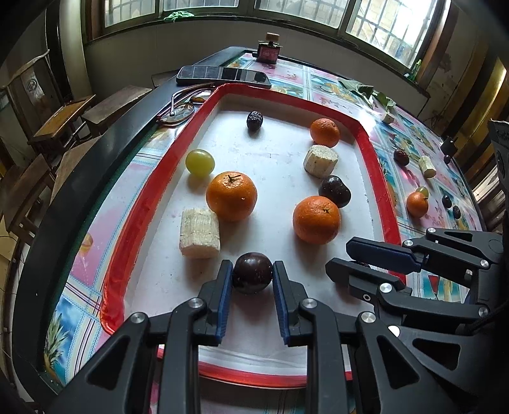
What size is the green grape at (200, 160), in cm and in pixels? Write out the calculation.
Real size ≈ 2.3 cm
Opposite edges: (192, 175), (206, 151)
Size in pixels = sqrt((206 - 192)^2 + (175 - 151)^2) = 28 px
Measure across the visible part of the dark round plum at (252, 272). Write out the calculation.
Real size ≈ 2.5 cm
Opposite edges: (251, 293), (253, 252)
Size in pixels = sqrt((253 - 251)^2 + (293 - 252)^2) = 41 px
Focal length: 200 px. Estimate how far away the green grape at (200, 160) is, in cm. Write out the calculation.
Distance = focal length * real size / size in pixels = 200 * 2.3 / 28 = 16.4 cm
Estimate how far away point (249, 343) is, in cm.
10.6
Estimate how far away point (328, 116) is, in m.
0.23
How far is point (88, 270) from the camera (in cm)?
11.0
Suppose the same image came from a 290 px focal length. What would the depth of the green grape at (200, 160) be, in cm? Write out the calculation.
Distance = focal length * real size / size in pixels = 290 * 2.3 / 28 = 23.8 cm
